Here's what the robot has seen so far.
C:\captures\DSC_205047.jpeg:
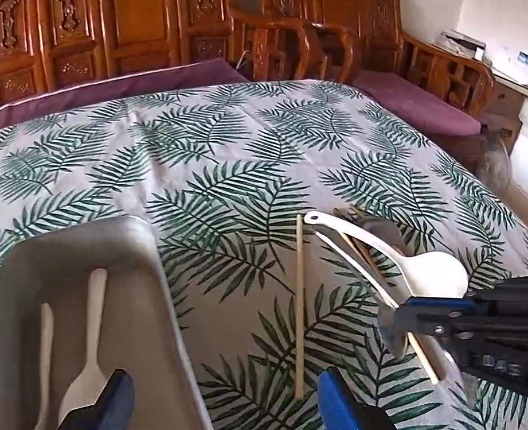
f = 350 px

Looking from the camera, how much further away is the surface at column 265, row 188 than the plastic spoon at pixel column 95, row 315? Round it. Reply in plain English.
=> 17 cm, approximately.
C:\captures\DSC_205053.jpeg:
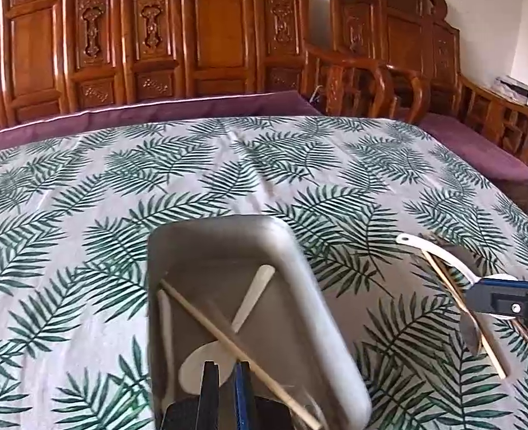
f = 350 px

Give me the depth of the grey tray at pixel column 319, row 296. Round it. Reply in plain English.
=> It's about 24 cm away.
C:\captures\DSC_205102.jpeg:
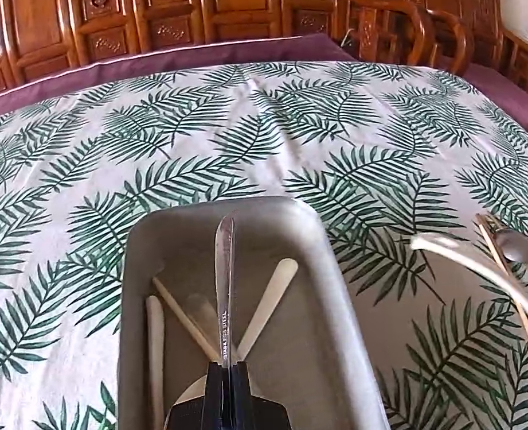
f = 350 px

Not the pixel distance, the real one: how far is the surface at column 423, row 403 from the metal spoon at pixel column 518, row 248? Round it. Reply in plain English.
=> Roughly 21 cm.
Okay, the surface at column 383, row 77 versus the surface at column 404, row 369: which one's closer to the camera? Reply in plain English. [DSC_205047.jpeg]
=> The surface at column 404, row 369, by the look of it.
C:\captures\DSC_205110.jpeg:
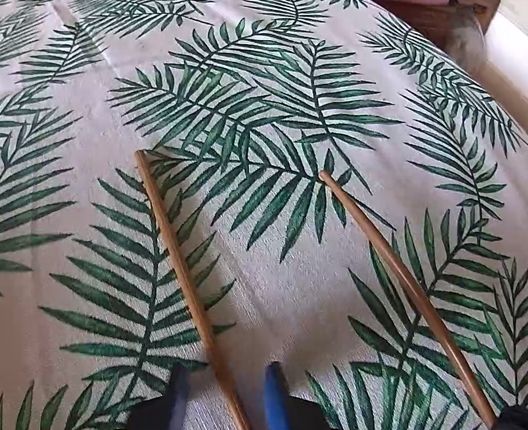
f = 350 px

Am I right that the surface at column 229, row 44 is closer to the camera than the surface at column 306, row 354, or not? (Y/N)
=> N
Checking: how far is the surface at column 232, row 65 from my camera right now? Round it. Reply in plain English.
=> It's about 22 cm away.
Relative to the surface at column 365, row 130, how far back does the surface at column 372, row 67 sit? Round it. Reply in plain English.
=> Looks like 5 cm.
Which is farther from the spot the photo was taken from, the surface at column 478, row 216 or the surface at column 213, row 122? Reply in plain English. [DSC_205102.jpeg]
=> That's the surface at column 213, row 122.
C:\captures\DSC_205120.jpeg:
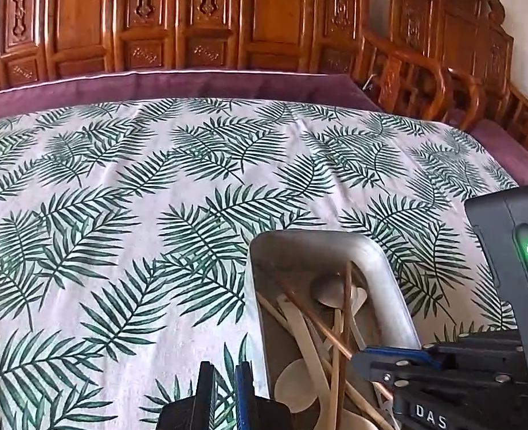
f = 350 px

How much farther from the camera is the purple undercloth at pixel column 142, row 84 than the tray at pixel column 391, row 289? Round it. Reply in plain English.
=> Depth difference is 73 cm.
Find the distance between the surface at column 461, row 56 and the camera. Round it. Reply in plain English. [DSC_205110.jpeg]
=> The depth is 127 cm.
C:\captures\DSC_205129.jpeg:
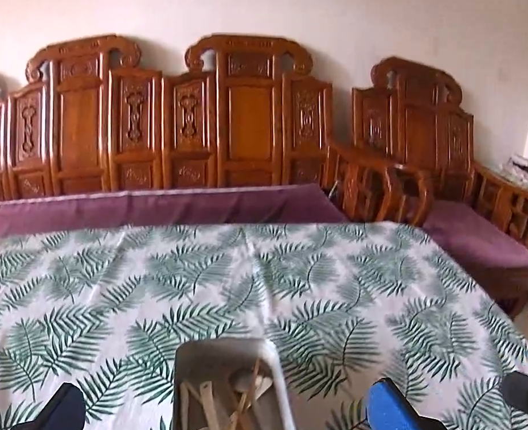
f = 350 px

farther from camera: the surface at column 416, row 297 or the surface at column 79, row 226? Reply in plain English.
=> That's the surface at column 79, row 226.
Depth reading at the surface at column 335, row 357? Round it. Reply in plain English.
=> It's 46 cm away.
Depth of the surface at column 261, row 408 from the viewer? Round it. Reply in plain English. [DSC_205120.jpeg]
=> Estimated at 9 cm.
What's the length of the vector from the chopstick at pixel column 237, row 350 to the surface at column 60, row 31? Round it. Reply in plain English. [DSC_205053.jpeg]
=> Roughly 134 cm.
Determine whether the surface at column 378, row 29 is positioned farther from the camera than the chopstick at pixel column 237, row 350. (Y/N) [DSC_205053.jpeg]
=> Y
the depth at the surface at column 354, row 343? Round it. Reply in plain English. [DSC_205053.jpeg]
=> Approximately 27 cm.
